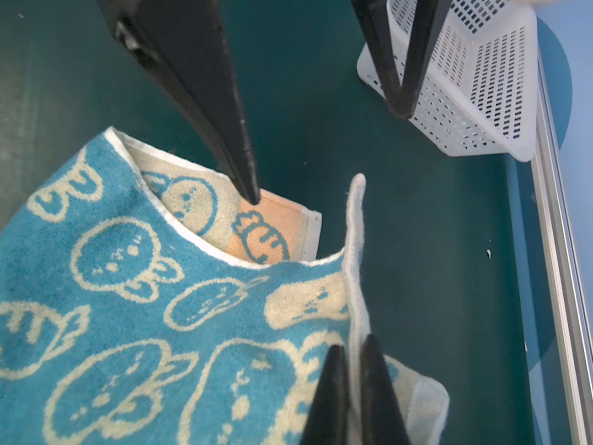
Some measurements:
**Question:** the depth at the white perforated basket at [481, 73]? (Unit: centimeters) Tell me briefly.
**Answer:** About 48 cm from the camera.

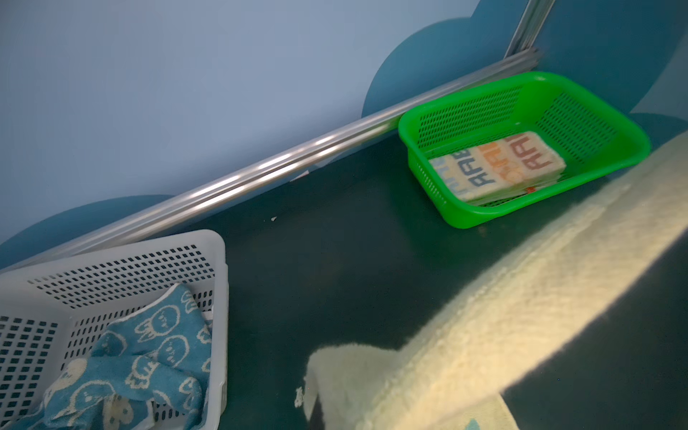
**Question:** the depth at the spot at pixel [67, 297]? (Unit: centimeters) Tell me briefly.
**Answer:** About 38 cm from the camera.

